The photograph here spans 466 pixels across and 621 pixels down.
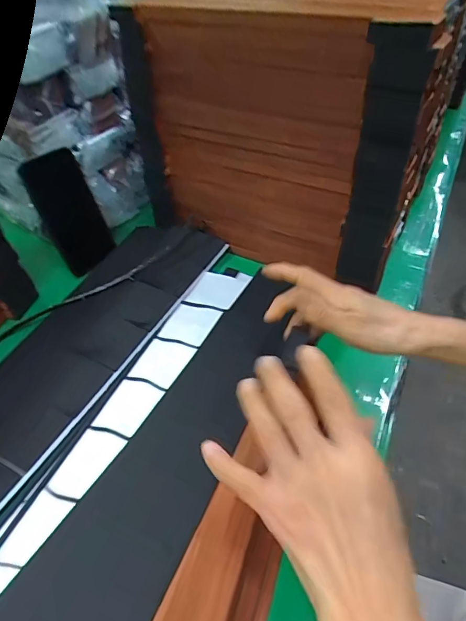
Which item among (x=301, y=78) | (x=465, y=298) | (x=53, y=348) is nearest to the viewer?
(x=301, y=78)

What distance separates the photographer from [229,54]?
1.521 feet

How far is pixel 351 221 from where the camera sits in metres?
0.477

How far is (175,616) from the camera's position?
0.838 feet

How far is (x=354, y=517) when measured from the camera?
21.0 centimetres

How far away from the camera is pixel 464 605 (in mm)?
433

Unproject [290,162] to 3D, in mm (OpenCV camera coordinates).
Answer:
(66, -171, 481)

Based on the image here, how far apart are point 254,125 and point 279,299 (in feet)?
0.731

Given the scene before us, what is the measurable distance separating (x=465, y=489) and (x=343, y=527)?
103.9 cm

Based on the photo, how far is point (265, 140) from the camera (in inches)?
18.84

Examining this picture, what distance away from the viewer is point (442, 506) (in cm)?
103.2

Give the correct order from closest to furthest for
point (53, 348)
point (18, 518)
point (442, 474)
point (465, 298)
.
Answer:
1. point (18, 518)
2. point (53, 348)
3. point (442, 474)
4. point (465, 298)

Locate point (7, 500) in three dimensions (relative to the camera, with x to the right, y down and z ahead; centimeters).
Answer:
(-19.9, 16.7, 36.8)

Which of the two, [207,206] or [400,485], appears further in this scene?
[400,485]

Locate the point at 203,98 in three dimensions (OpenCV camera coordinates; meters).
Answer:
(-0.038, -0.270, 0.532)

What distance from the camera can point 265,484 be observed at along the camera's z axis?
235mm

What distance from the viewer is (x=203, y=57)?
486mm

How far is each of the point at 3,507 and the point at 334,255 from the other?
0.432m

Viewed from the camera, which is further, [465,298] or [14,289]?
[465,298]

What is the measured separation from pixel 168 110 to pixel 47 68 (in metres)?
0.155

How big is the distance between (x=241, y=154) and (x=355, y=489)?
410 millimetres

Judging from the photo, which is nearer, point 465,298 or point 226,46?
point 226,46

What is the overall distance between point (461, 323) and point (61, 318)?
431 mm
